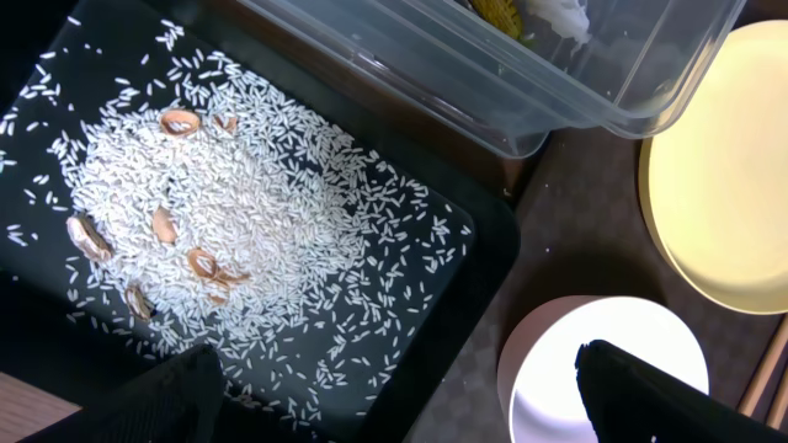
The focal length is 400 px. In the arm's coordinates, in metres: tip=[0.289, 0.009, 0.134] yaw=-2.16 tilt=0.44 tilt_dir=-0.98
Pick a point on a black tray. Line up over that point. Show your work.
Black tray: pixel (463, 300)
Going straight down, the gripper lands at: (352, 267)
Offset right in the image ≈ 0.065 m
Offset up in the image ≈ -0.019 m
Image right, in the arm's axes = (cos(yaw), sin(yaw)) = (cos(-2.16), sin(-2.16)) = (-0.556, -0.831)
Image up, in the arm's axes = (-sin(yaw), cos(yaw)) = (0.831, -0.556)
Move = offset right * image right + offset up * image up = 0.065 * (-0.556, -0.831) + (-0.019) * (0.831, -0.556) = (-0.052, -0.043) m
Target = tip + move = (0.289, 0.009) + (-0.052, -0.043) = (0.237, -0.034) m
Length of the move = sqrt((-0.052)^2 + (-0.043)^2) = 0.067 m
Lined up before the move (within 0.02 m)? 0.067 >= 0.02, so no
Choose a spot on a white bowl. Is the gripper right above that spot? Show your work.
White bowl: pixel (530, 405)
Going straight down, the gripper lands at: (352, 267)
Offset right in the image ≈ 0.115 m
Offset up in the image ≈ -0.093 m
Image right, in the arm's axes = (cos(yaw), sin(yaw)) = (cos(-2.16), sin(-2.16)) = (-0.556, -0.831)
Image up, in the arm's axes = (-sin(yaw), cos(yaw)) = (0.831, -0.556)
Move = offset right * image right + offset up * image up = 0.115 * (-0.556, -0.831) + (-0.093) * (0.831, -0.556) = (-0.141, -0.044) m
Target = tip + move = (0.289, 0.009) + (-0.141, -0.044) = (0.148, -0.035) m
Length of the move = sqrt((-0.141)^2 + (-0.044)^2) = 0.148 m
Lined up (within 0.02 m)? 0.148 >= 0.02, so no
